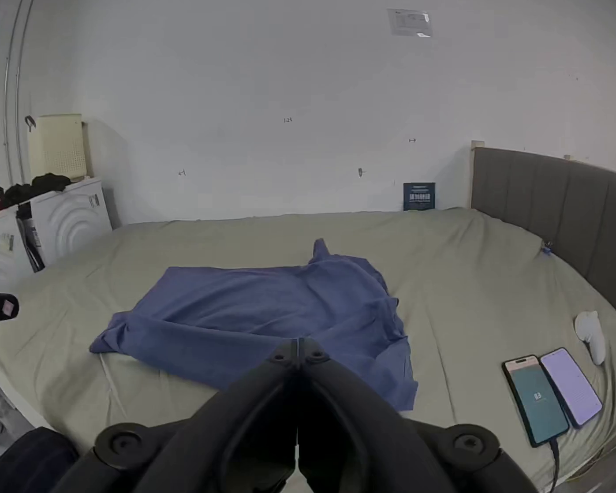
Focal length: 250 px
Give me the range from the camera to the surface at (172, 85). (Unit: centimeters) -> 108.8
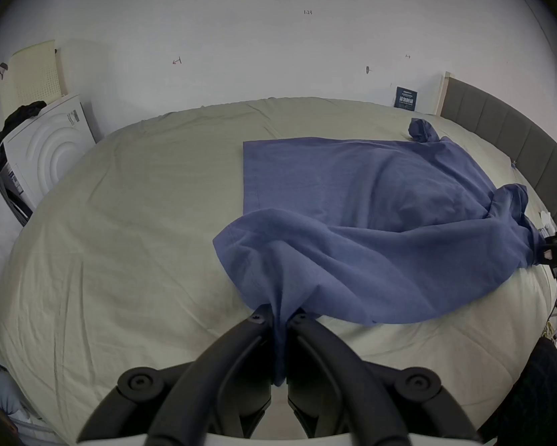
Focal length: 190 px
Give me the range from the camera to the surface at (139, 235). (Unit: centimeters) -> 21.7
